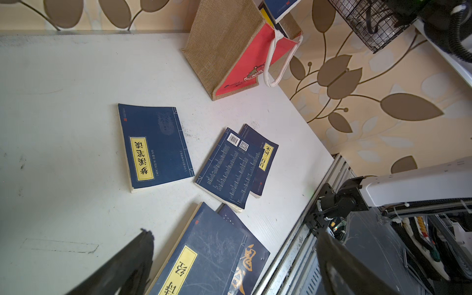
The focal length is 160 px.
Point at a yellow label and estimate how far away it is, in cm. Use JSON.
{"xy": [143, 164], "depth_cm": 33.8}
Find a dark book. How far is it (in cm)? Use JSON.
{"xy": [158, 156], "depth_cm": 36.3}
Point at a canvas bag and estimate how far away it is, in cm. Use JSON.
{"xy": [233, 43], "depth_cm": 42.1}
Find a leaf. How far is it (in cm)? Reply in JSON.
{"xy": [407, 107], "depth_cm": 54.1}
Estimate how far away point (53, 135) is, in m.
0.305
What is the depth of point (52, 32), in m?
0.388
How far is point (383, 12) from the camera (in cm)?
41.1
